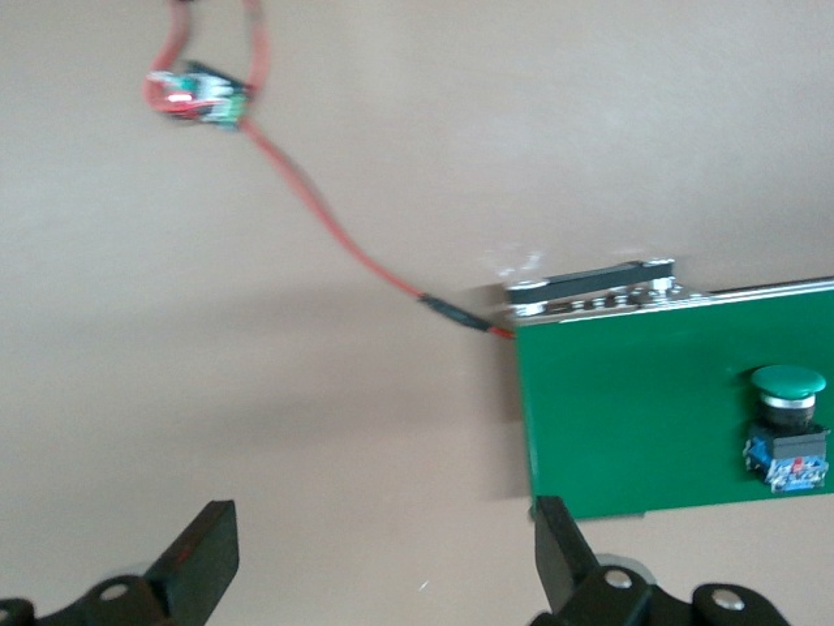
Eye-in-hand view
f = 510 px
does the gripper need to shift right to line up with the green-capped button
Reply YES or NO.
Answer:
YES.
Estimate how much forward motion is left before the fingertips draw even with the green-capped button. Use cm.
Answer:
Looks like 16.7 cm.
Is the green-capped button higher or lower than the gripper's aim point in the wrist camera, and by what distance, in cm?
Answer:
Nudge it 0.6 cm up.
